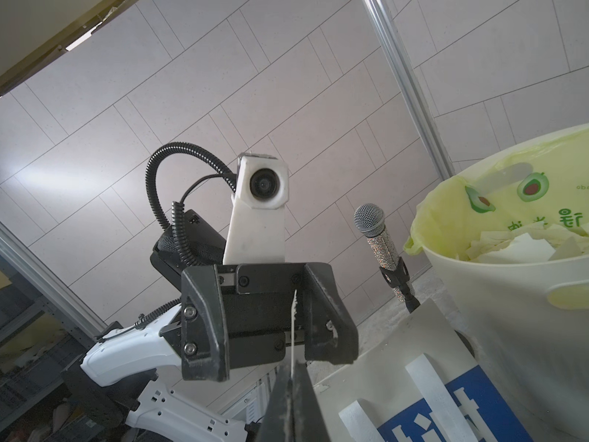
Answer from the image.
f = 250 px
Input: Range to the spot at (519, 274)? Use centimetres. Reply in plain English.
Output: That's 22.9 centimeters.
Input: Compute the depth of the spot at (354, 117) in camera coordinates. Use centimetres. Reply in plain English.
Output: Roughly 69.7 centimeters.
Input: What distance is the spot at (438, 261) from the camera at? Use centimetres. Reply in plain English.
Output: Maybe 30.1 centimeters.
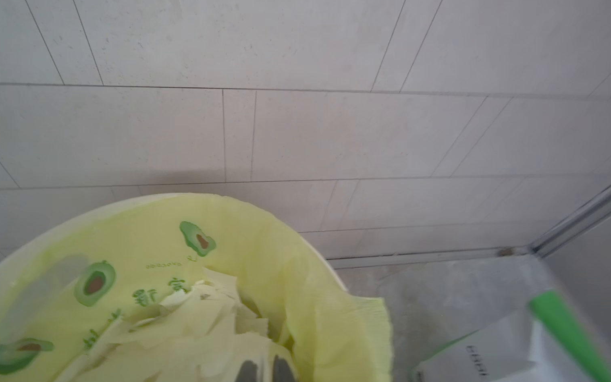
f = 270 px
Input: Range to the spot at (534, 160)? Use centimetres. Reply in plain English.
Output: That's 48.8 centimeters.
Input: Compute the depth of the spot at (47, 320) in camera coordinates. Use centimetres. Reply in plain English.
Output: Roughly 17.7 centimeters.
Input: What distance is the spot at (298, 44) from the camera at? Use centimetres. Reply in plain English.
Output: Maybe 28.5 centimeters.
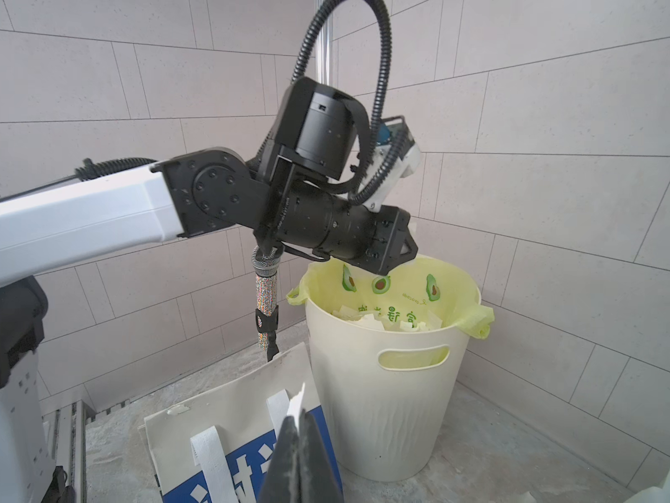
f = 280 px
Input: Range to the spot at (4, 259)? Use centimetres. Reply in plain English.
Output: That's 17.4 centimeters.
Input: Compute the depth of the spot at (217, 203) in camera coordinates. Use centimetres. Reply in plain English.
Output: Roughly 22.2 centimeters.
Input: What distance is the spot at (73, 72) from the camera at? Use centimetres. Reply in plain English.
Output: Maybe 45.9 centimeters.
